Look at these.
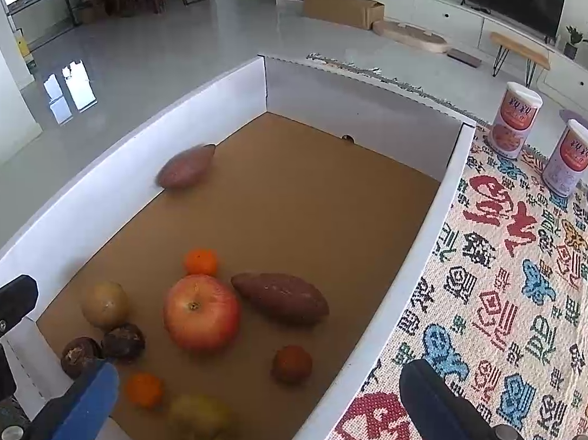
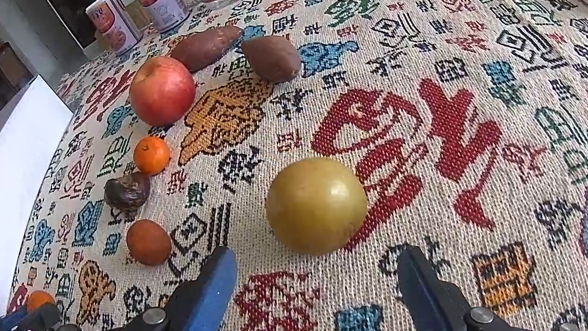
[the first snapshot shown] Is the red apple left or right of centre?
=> Left
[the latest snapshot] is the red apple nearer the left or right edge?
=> Left
